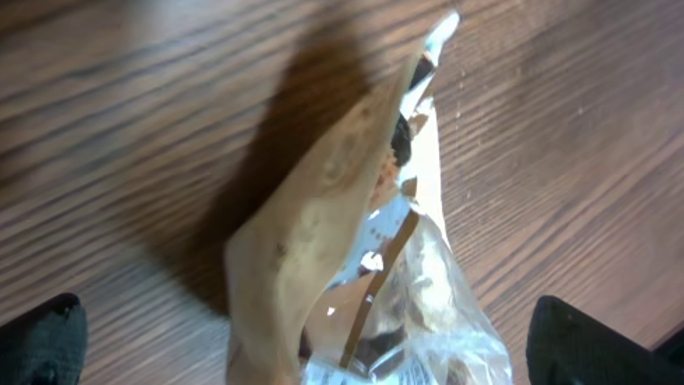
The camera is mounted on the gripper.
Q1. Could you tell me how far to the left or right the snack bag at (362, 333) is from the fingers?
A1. 15 millimetres right.

